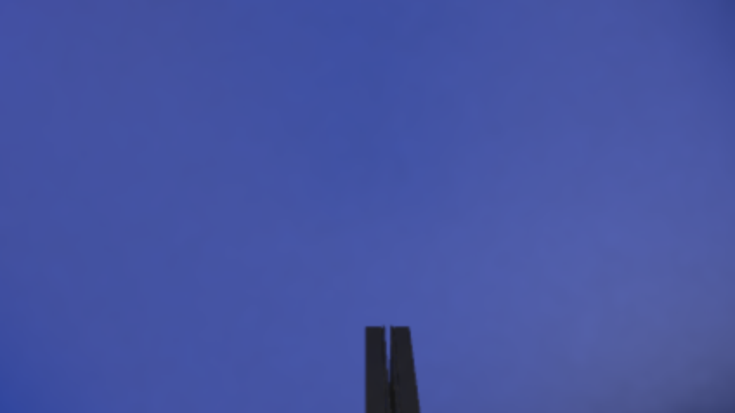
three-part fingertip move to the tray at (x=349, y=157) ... Left 0.9 cm, then up 2.8 cm, then forward 5.8 cm
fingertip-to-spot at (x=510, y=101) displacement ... Right 3.4 cm, then up 4.4 cm, then forward 5.8 cm
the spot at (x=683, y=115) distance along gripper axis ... 5.7 cm
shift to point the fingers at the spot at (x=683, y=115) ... Right 7.9 cm, then up 4.0 cm
